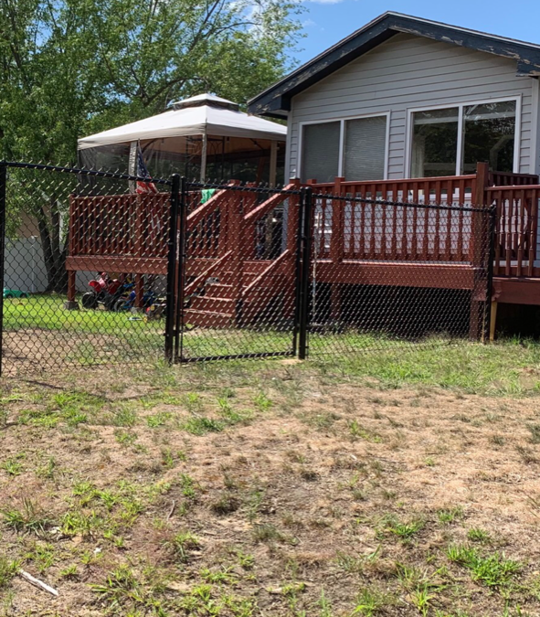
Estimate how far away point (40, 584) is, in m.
2.695
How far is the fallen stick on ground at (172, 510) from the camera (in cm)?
327.9
